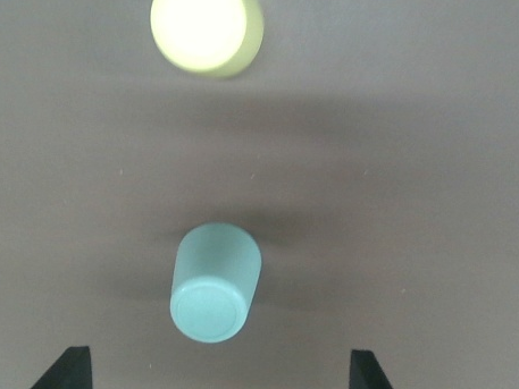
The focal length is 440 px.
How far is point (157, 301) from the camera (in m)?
0.41
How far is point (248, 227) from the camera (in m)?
0.38
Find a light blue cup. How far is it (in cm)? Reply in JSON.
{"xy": [217, 272], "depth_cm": 31.8}
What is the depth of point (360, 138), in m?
0.35
